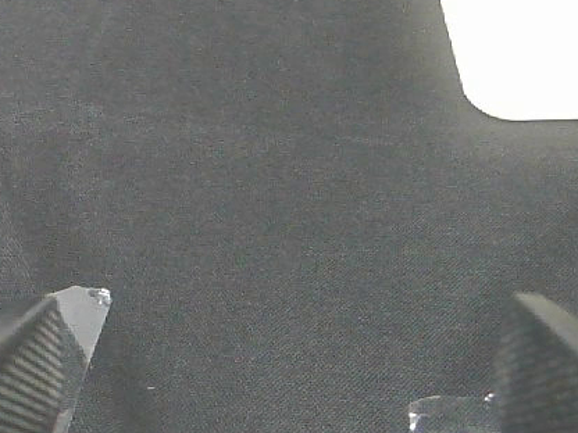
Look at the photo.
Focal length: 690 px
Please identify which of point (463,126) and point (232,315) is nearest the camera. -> point (232,315)
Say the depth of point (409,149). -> around 0.463m
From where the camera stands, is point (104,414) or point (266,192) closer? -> point (104,414)
